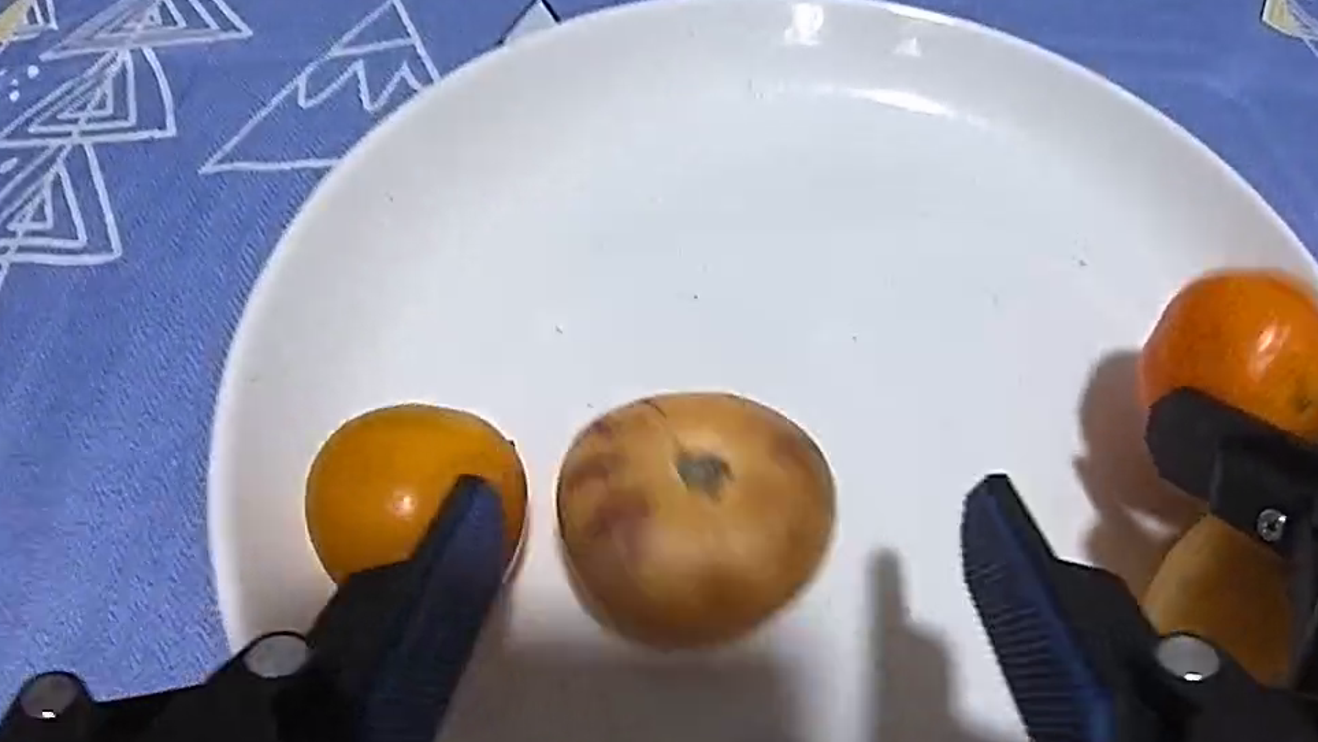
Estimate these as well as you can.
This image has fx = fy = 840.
The distance from the camera to the small orange comes out to five inches.
The distance from the camera to the large white plate comes out to nine inches.
The distance from the camera to the yellow-brown pear-like fruit comes out to five inches.
To grasp the yellow-brown pear-like fruit, the gripper must open about two inches.
